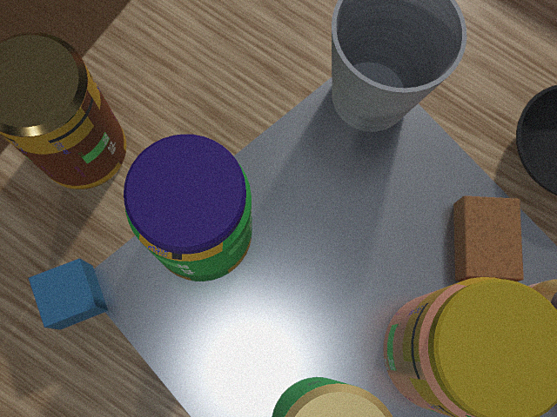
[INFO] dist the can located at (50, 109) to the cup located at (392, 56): 264 millimeters
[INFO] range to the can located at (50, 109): 353 millimeters
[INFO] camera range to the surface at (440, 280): 461 millimeters
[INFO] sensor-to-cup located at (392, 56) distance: 484 millimeters
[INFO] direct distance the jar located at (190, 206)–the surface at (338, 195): 164 millimeters
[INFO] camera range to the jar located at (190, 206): 341 millimeters
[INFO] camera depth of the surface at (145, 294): 451 millimeters
